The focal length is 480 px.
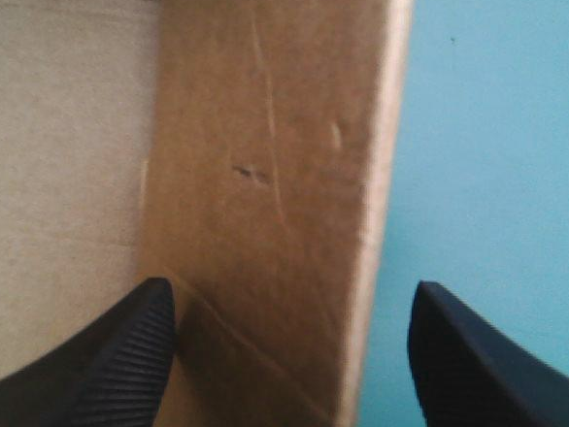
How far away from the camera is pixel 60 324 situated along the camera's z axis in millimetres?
176

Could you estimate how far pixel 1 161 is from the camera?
0.170 metres

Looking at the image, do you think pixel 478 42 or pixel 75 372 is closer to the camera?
pixel 75 372

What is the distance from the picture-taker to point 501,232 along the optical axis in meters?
0.179

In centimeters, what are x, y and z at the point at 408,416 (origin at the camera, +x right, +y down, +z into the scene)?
(4.6, 7.6, 18.4)

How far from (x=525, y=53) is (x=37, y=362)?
17.9 cm

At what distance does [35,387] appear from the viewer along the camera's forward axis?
7.4 centimetres

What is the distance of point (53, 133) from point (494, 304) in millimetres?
171

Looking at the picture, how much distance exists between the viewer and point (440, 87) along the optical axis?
6.84 inches

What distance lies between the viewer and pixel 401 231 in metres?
0.177

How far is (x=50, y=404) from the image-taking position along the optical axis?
2.72 inches

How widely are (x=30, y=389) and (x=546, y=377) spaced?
8.0 centimetres

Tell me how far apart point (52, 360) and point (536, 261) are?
6.46 inches

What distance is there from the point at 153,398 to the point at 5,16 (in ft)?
0.461

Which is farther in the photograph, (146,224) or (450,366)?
(146,224)

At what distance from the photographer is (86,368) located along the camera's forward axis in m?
0.080

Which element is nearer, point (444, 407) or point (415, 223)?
point (444, 407)

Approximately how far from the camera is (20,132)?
169 mm

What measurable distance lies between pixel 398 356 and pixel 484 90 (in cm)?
10.3

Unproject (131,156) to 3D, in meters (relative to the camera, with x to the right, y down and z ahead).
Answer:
(-0.054, -0.020, 0.170)

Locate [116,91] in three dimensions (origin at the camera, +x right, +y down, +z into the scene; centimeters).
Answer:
(-5.9, -4.3, 16.8)
